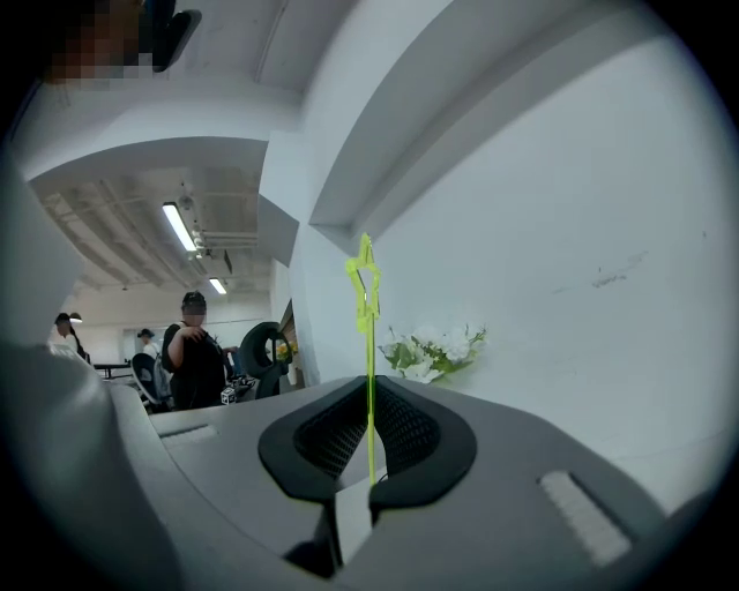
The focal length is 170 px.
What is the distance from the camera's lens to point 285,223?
23.90 inches

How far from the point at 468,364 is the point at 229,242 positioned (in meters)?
3.412

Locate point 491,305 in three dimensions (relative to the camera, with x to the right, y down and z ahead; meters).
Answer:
(0.200, 0.022, 0.257)

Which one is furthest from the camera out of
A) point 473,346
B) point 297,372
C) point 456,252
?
point 297,372

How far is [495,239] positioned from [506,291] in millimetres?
86

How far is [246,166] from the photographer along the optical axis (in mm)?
804

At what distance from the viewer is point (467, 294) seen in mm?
294

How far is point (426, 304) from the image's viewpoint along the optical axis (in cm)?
37.5

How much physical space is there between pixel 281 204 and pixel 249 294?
5.417 meters

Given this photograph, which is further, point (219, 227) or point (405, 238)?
point (219, 227)

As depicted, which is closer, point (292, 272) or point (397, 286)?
point (397, 286)

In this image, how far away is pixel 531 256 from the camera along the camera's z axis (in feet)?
0.650

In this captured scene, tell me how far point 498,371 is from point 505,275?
162 mm

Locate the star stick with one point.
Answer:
(371, 381)

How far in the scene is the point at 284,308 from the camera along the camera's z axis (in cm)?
176.3

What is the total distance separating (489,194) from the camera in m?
0.239

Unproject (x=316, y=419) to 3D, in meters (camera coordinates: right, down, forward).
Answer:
(-0.021, 0.050, 0.057)

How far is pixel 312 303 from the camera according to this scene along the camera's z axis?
1.682ft
